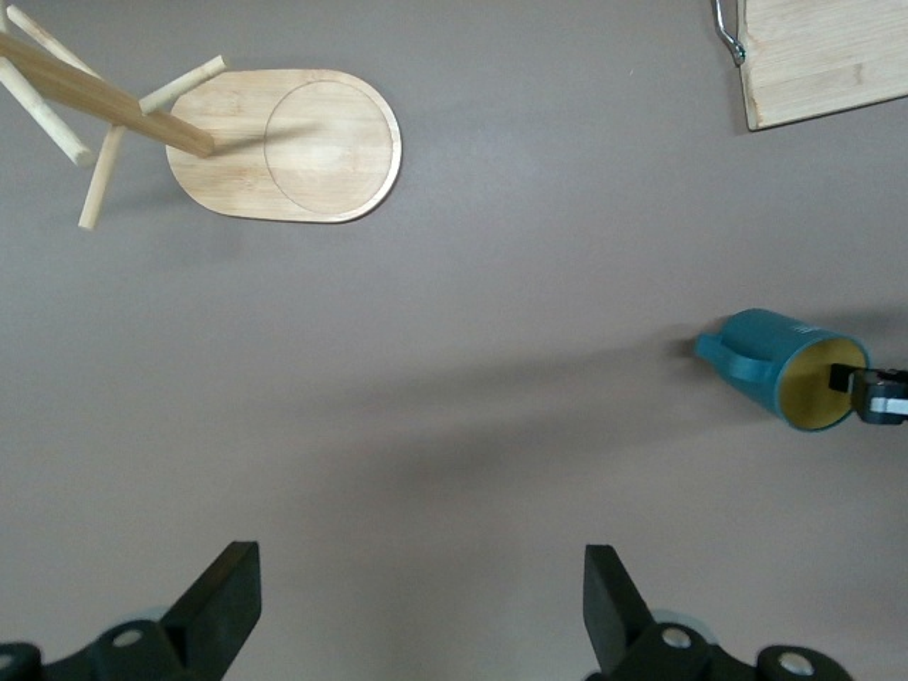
The cup's position minus the fingertip position, in camera axes x right, y down, z forward, units of cm: what is it?
Answer: (26.2, -5.3, 26.7)
